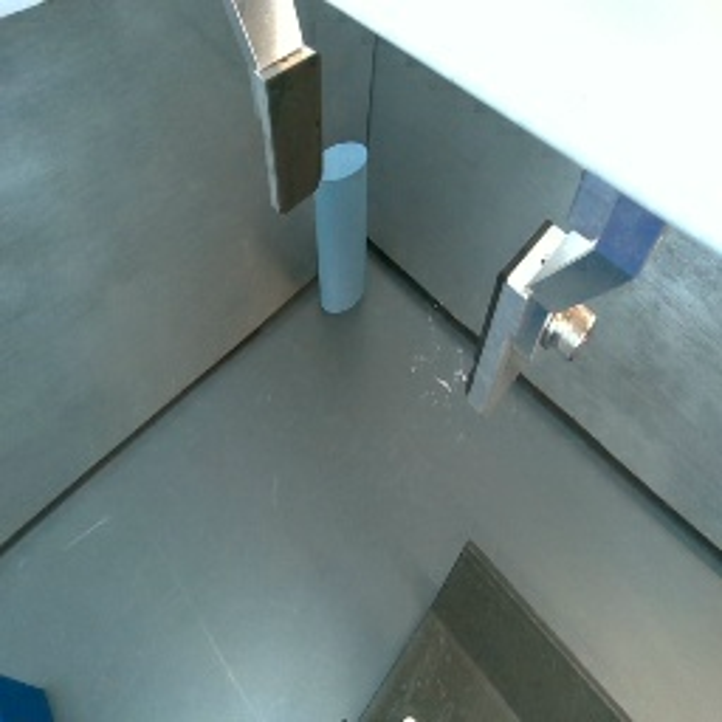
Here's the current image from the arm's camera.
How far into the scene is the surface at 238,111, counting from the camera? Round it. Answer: Approx. 35 cm.
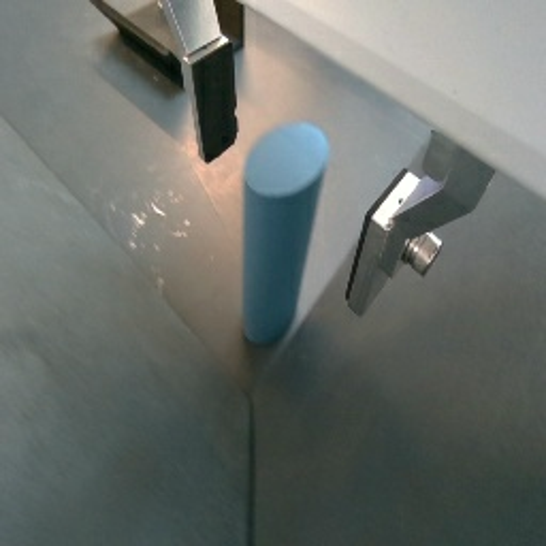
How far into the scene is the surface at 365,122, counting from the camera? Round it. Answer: Approx. 32 cm.
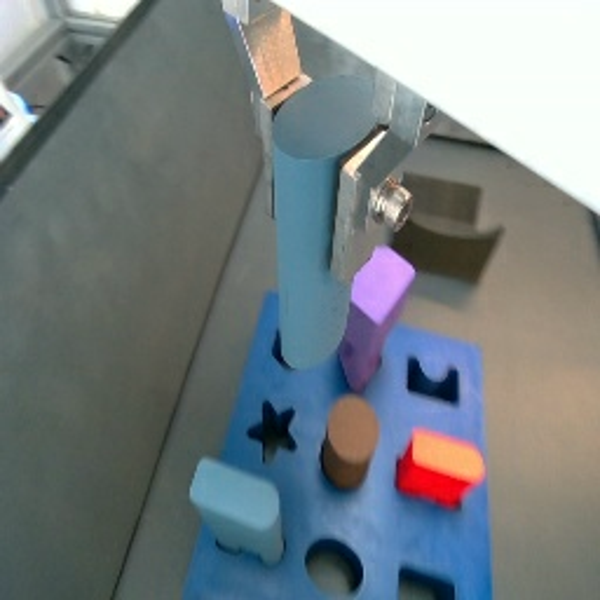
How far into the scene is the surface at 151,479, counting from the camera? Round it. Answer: Approx. 36 cm.
